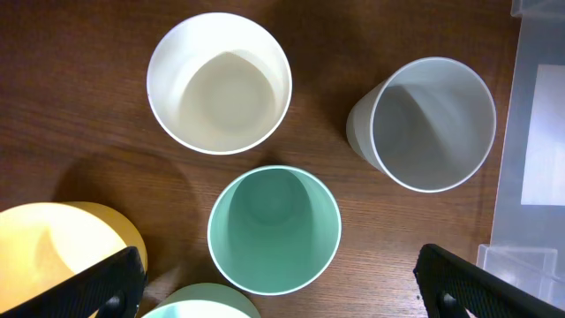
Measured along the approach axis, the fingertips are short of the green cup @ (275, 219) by one hundred twenty-nine millimetres.
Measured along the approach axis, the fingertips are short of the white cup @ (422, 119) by one hundred forty-nine millimetres.
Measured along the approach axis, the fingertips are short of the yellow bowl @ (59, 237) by one hundred fourteen millimetres.
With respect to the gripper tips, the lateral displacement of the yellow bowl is one hundred eighty-seven millimetres left.
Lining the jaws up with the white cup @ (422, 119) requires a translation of one hundred twelve millimetres right and one millimetre up.
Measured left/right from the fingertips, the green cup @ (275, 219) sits six millimetres left.
